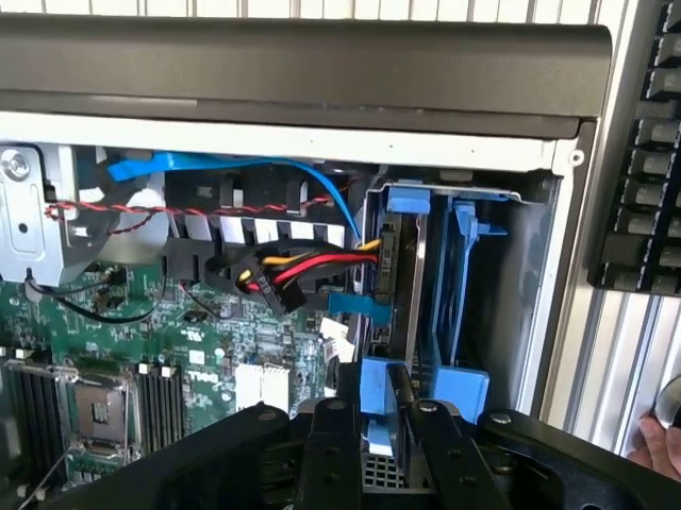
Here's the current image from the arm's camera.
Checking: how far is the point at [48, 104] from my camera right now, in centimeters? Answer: 16.2 cm.
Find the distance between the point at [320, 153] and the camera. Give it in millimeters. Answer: 151 mm.
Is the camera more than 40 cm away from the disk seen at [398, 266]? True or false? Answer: False.
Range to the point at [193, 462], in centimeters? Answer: 8.2 cm.
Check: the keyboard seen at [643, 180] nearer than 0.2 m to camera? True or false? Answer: False.
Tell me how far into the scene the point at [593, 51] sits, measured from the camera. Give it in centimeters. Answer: 13.2 cm.
